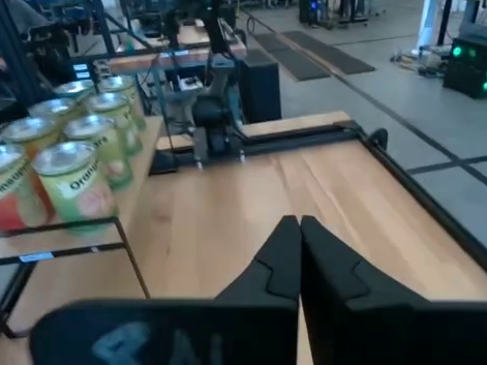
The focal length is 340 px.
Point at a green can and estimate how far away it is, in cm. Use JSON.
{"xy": [67, 166], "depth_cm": 36.9}
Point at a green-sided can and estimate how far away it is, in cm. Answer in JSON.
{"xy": [120, 85], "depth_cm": 60.3}
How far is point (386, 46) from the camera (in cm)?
511.6
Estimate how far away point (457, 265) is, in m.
0.52
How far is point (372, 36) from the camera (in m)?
5.61
